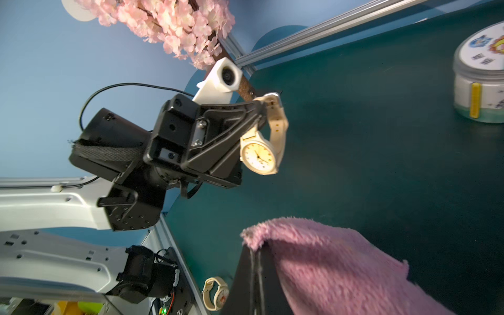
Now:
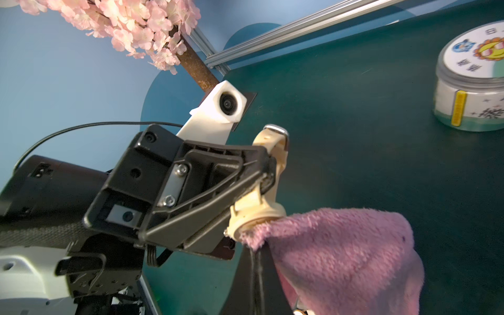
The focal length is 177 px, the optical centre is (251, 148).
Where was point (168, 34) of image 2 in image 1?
[207, 39]
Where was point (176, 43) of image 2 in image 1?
[213, 46]
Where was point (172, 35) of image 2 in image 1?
[210, 39]
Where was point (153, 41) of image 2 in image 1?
[195, 44]
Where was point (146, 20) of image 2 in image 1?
[191, 27]
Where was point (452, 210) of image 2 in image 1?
[463, 193]
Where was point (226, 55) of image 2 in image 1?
[254, 56]
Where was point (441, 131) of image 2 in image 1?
[460, 123]
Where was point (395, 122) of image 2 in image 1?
[415, 115]
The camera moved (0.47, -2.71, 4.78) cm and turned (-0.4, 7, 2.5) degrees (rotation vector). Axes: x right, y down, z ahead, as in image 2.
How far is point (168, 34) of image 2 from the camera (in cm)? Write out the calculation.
In image 1: (207, 39)
Lens distortion: small, but non-square pixels can throw off triangulation
Estimated depth ≈ 39.2 cm
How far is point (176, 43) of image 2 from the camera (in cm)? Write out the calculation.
In image 1: (213, 46)
Lens distortion: small, but non-square pixels can throw off triangulation
Estimated depth ≈ 41.2 cm
